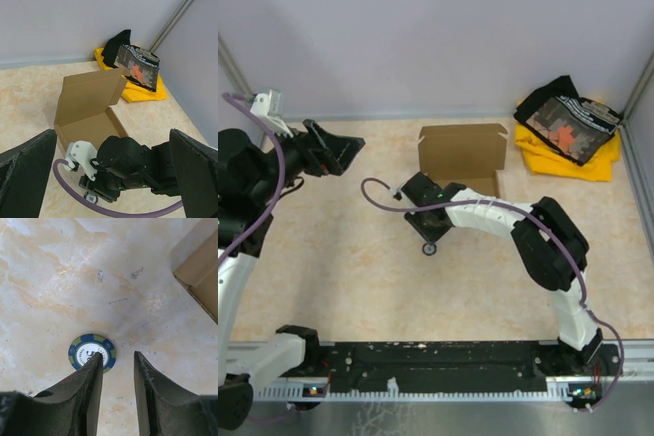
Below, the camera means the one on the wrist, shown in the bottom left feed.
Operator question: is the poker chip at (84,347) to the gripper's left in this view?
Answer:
yes
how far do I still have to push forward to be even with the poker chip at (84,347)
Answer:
0.4in
